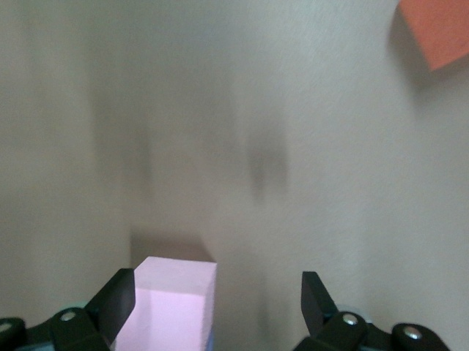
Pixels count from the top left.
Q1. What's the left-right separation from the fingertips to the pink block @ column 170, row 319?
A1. left 1.4 inches

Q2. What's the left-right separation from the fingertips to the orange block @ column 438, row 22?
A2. right 5.9 inches

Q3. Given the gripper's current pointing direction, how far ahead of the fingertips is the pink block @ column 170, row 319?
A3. 0.9 inches

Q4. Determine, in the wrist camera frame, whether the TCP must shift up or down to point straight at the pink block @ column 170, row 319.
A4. down

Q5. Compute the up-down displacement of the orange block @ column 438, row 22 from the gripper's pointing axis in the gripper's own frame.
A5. up 6.6 inches

